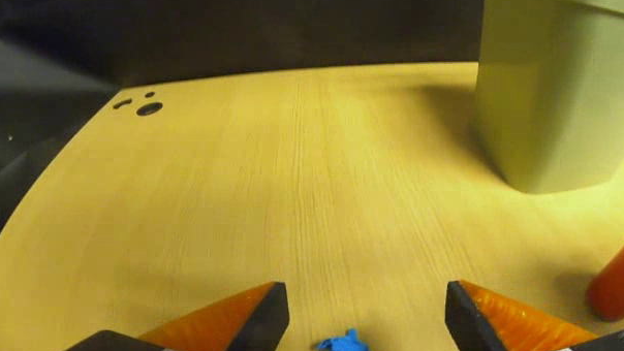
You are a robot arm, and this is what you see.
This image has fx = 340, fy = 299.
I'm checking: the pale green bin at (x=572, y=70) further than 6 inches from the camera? Yes.
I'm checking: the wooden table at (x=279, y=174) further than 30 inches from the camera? No.
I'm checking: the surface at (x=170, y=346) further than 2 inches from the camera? Yes.
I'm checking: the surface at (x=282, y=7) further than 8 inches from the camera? Yes.
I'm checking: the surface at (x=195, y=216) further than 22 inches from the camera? No.
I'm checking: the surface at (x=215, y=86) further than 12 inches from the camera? Yes.
